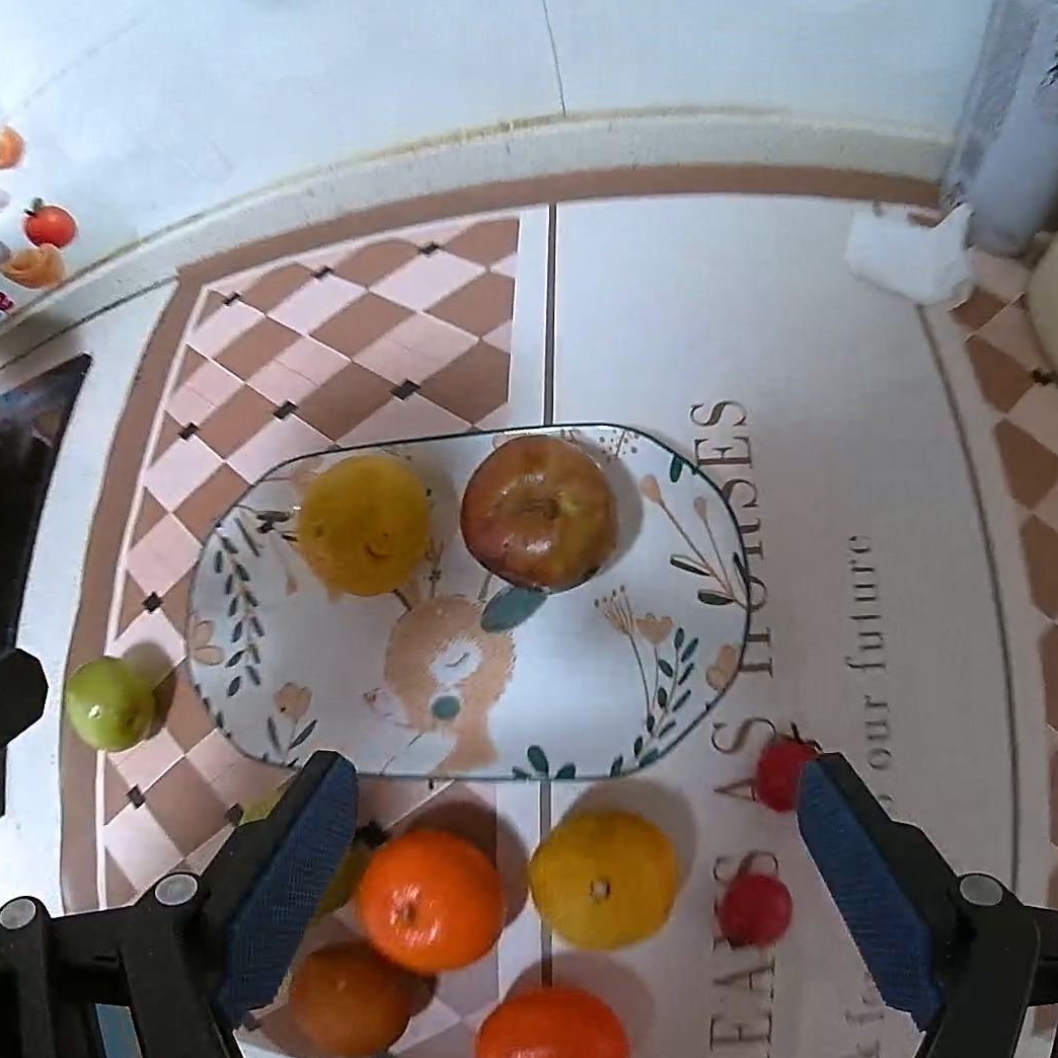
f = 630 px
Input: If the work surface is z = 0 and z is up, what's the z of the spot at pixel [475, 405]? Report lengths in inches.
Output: Approx. 0.0 inches
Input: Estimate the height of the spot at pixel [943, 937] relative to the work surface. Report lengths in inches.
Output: Approx. 8.0 inches
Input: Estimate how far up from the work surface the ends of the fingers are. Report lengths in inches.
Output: Approx. 5.7 inches
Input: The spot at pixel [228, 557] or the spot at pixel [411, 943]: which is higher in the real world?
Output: The spot at pixel [411, 943]
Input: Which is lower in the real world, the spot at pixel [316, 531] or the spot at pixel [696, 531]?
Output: The spot at pixel [696, 531]
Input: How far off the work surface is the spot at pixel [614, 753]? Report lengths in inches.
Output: Approx. 0.9 inches
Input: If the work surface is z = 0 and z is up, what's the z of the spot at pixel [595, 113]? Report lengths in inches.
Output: Approx. 1.8 inches
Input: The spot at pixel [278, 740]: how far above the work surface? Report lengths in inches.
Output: Approx. 0.8 inches
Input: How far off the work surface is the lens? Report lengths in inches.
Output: Approx. 11.0 inches
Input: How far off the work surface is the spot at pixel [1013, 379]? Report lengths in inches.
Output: Approx. 0.0 inches
